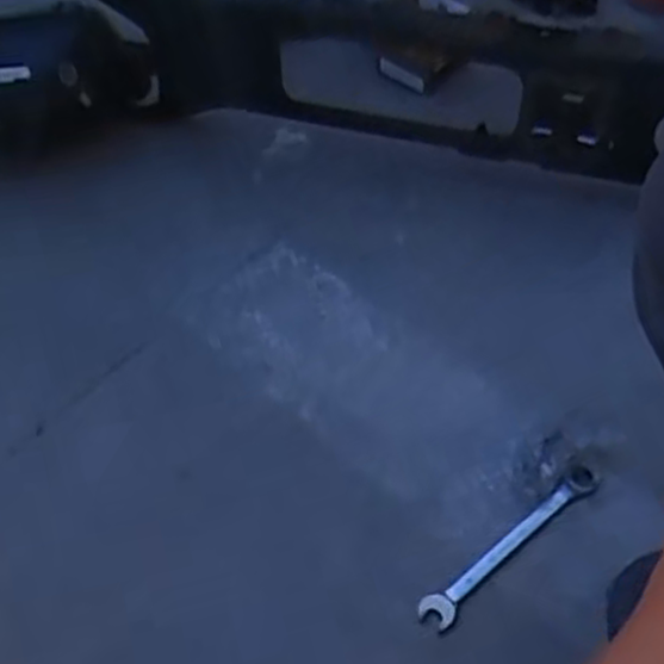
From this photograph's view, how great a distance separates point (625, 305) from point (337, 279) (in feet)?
0.88

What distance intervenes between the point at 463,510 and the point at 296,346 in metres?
0.21

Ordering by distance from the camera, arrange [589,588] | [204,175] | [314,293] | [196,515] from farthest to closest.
[204,175] > [314,293] > [196,515] > [589,588]

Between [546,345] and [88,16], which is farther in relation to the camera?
[88,16]

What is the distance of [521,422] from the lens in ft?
2.53

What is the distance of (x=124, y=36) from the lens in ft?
3.04

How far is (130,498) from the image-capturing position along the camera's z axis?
2.501 ft

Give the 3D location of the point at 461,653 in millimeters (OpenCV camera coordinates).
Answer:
(95, 233, 675)

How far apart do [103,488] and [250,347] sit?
0.18 meters

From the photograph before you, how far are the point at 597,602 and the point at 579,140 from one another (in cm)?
41.4

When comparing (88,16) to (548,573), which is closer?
(548,573)

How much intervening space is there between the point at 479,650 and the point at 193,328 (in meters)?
0.38

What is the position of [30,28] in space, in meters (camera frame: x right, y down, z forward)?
(-0.307, -0.310, 0.918)

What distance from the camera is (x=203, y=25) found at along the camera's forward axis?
2.982 ft

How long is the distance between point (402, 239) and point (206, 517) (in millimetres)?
331

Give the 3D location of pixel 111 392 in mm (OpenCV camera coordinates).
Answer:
(-196, 54, 822)

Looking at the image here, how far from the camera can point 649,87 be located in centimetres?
77.3

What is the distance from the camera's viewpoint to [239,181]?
3.201 ft

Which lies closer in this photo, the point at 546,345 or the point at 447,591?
the point at 447,591

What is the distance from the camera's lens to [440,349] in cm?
82.4

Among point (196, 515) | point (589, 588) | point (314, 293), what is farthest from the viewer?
point (314, 293)

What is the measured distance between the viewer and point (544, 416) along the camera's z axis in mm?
765

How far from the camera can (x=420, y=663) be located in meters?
0.68
